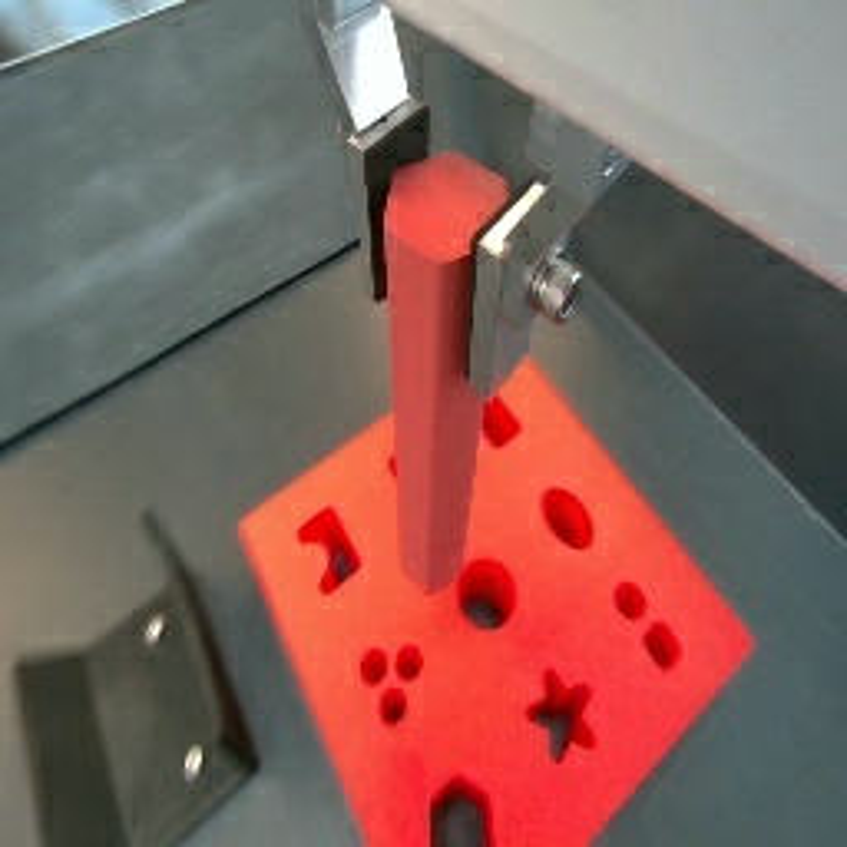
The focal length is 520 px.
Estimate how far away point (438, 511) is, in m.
0.184
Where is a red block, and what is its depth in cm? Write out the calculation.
Position in the image: (597, 623)
Edges: (324, 742), (653, 513)
Apparent span = sqrt((653 - 324)^2 + (742 - 513)^2) = 401 px
Real span: about 22.9 cm
Depth = focal length * real span / apparent span = 520 * 22.9 / 401 = 29.7 cm
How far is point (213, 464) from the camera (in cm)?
41.6
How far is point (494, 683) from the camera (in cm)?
29.1
